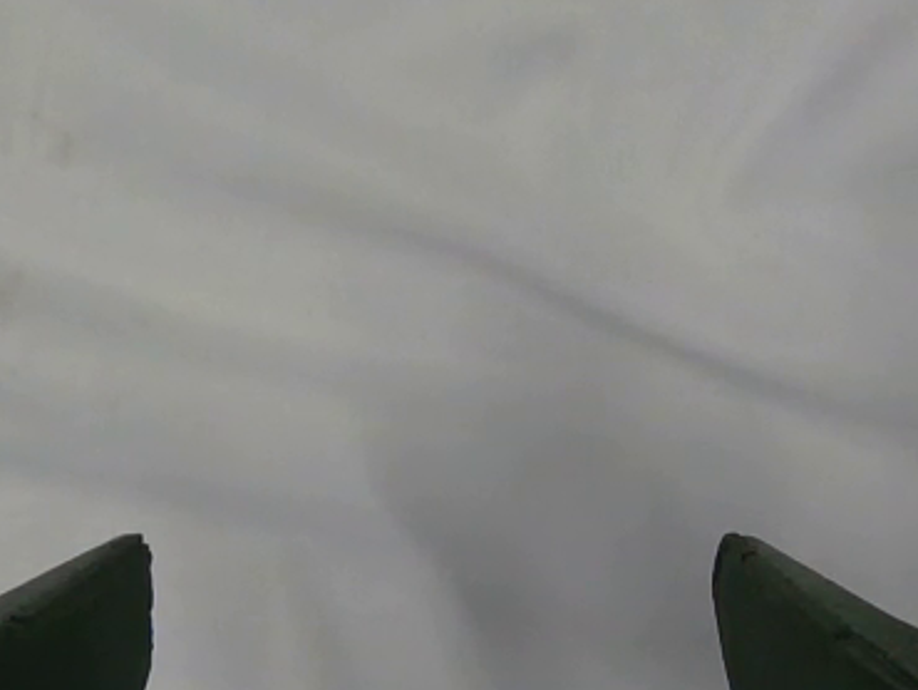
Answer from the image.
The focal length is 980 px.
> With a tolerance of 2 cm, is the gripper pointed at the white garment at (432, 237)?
yes
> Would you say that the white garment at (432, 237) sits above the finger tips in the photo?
yes
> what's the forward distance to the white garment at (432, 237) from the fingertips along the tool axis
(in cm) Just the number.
8.8
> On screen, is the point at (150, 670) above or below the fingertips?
below
